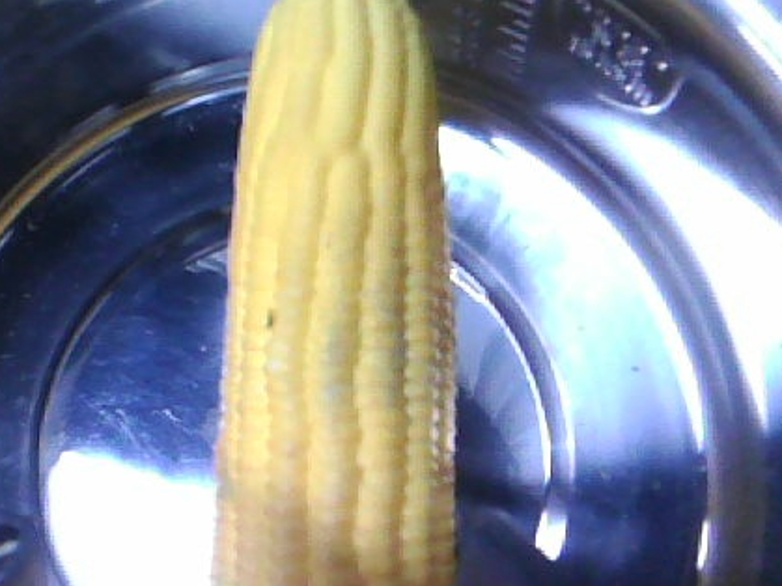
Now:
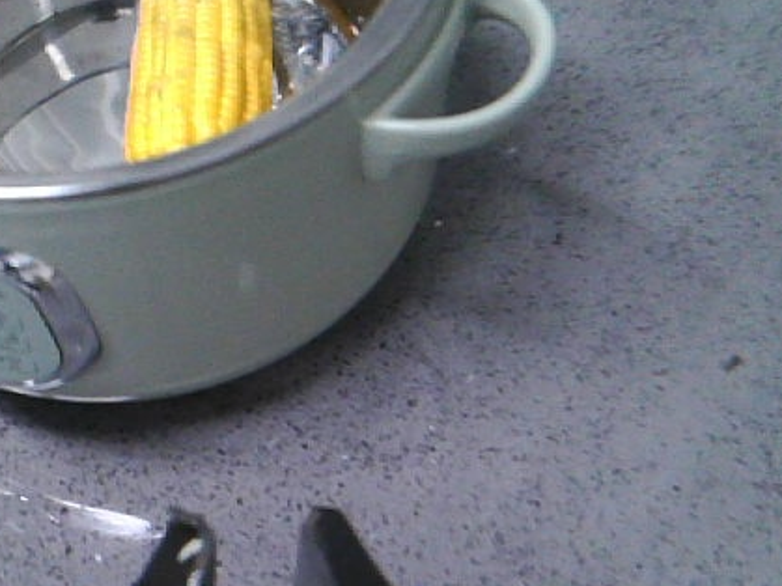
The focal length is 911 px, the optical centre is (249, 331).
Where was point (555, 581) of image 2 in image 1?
out of view
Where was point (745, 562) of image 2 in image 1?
out of view
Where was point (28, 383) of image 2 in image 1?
out of view
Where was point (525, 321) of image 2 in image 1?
out of view
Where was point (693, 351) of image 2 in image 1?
out of view
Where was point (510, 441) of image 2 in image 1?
out of view
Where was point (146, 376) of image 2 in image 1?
out of view
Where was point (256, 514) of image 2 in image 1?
out of view
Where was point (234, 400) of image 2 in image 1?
out of view
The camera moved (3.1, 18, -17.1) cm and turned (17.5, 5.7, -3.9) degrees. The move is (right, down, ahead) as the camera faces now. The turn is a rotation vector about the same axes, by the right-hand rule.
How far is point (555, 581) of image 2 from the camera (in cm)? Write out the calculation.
Match in image 1: out of view, so can't triangulate
Depth ≈ 30.4 cm
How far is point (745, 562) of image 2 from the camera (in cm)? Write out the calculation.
Match in image 1: out of view, so can't triangulate
Depth ≈ 30.4 cm
